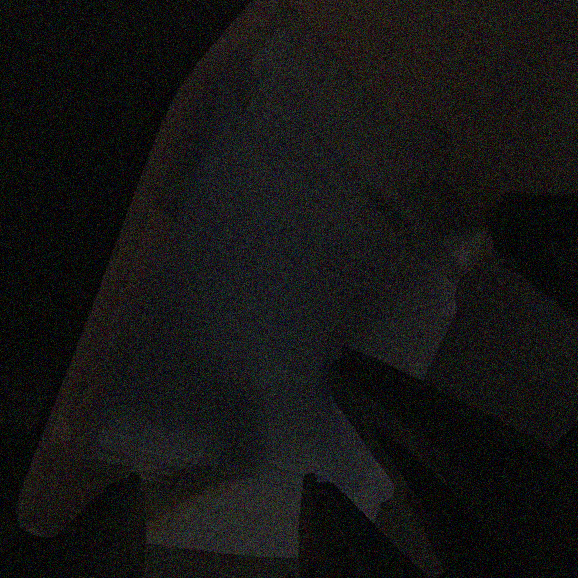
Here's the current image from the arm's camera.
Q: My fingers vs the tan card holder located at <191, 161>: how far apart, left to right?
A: left by 6 millimeters
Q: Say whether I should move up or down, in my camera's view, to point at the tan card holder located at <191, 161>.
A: up
